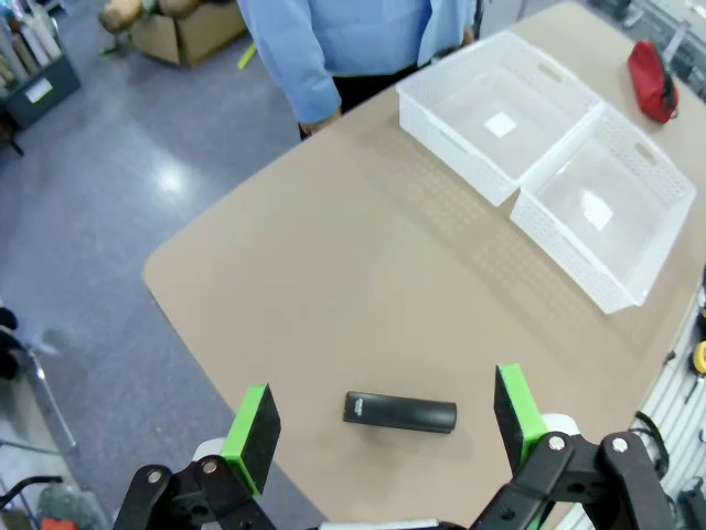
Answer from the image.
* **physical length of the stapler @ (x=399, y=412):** 11.5 centimeters
